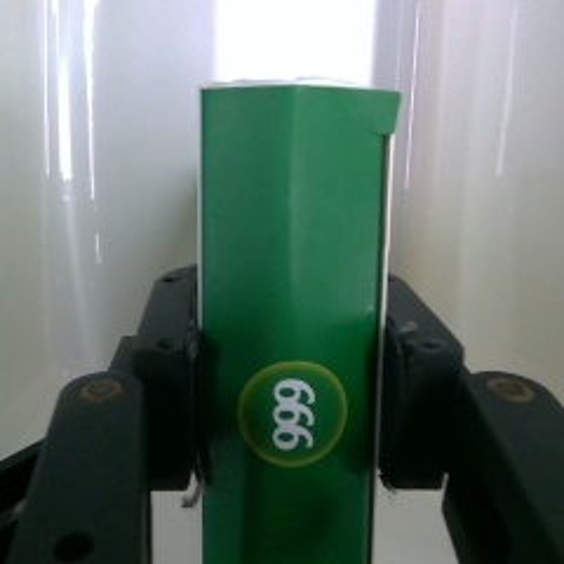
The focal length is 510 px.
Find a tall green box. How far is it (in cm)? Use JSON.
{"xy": [294, 137], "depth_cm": 7.4}
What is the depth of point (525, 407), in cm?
6.8
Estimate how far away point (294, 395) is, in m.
0.081
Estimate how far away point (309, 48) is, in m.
0.203
